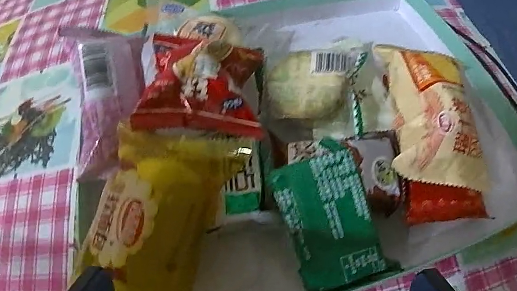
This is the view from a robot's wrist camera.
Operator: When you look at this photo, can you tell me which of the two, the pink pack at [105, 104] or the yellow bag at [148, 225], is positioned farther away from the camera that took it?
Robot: pink pack
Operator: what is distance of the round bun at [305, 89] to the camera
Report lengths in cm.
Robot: 21.7
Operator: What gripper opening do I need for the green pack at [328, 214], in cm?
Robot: 4.1
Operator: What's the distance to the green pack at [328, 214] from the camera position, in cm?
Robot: 16.6
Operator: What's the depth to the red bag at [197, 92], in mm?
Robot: 192
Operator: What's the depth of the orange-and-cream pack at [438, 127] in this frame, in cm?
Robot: 18.7
